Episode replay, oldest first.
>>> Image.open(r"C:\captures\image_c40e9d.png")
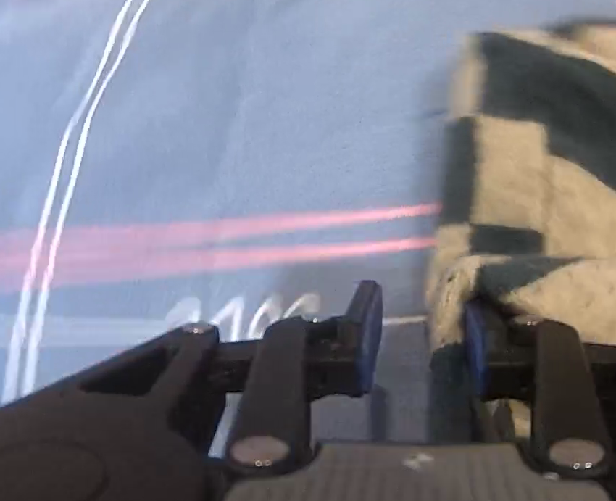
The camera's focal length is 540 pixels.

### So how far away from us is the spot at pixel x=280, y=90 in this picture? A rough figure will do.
I'd estimate 26 centimeters.

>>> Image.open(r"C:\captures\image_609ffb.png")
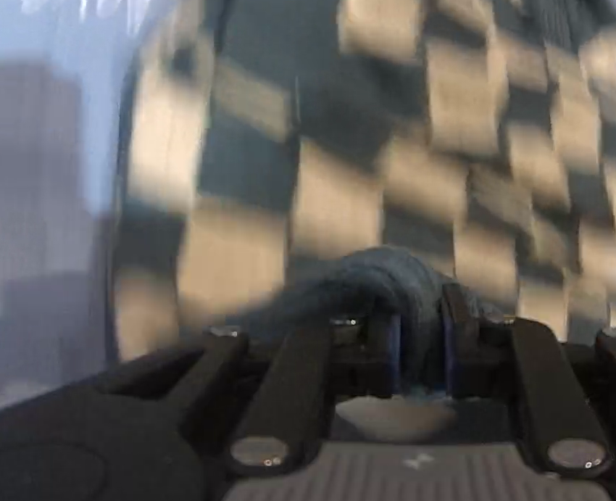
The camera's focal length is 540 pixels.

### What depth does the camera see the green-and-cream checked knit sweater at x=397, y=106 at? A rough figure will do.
Around 26 centimeters.

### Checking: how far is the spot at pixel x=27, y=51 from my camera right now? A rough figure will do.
It's roughly 20 centimeters from the lens.

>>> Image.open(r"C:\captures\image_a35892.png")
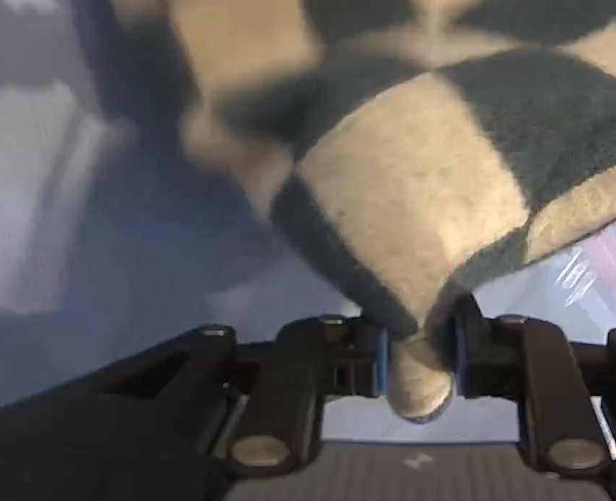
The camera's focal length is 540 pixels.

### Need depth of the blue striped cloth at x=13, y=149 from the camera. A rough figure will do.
Looks like 15 centimeters.

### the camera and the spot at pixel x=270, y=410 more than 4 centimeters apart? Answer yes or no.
Yes

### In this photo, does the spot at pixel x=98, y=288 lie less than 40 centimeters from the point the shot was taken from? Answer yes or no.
Yes

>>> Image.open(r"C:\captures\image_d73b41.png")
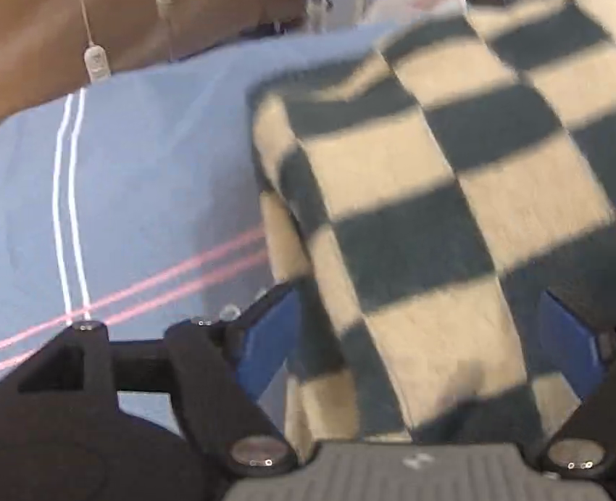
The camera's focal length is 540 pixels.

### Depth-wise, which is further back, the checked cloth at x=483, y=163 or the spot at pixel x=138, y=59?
The spot at pixel x=138, y=59.

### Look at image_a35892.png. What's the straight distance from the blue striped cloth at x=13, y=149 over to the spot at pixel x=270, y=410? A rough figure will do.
That's roughly 12 centimeters.

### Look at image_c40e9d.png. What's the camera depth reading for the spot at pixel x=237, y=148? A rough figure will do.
Depth: 25 centimeters.

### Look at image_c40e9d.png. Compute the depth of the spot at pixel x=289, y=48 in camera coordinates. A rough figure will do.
About 28 centimeters.

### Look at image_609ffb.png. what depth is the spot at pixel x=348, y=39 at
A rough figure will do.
The spot at pixel x=348, y=39 sits about 25 centimeters away.

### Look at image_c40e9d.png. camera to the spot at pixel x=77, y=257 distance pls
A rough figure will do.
About 25 centimeters from the camera.

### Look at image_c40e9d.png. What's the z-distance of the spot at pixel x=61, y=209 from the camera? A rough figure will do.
It's about 27 centimeters away.

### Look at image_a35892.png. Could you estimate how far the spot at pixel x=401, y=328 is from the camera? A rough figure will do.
The depth is 11 centimeters.

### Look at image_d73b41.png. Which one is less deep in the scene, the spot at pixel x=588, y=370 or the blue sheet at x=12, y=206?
The spot at pixel x=588, y=370.

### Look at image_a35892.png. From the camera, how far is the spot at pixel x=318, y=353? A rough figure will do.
Its depth is about 9 centimeters.

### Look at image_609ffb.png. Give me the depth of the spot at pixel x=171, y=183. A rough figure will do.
The depth is 22 centimeters.

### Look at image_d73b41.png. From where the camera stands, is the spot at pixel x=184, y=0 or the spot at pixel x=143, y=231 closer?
The spot at pixel x=143, y=231 is closer.

